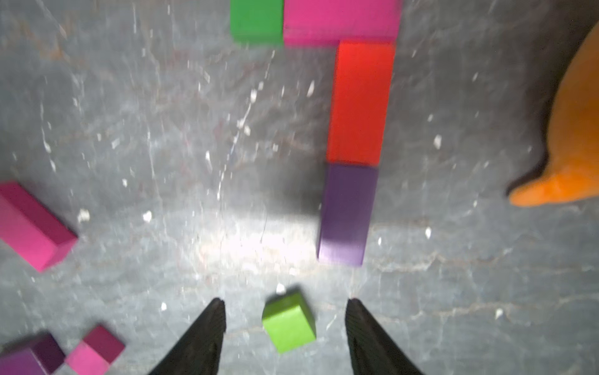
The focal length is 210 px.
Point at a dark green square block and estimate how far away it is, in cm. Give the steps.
Position in the image: (258, 19)
Opposite edges: (230, 22), (282, 22)
Size in the image = 282 - 230 = 52 px
True size: about 2.9 cm
Distance from the camera = focal length * true size / size in the image = 210 * 2.9 / 52 = 11.7 cm
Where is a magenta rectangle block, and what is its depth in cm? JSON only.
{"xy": [340, 22], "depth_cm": 11.1}
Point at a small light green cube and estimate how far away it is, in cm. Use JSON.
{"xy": [288, 321], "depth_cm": 15.1}
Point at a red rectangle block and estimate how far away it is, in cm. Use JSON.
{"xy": [359, 103], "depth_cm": 11.8}
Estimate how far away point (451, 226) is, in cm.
14.3
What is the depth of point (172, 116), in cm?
14.2
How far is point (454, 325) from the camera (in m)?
0.158
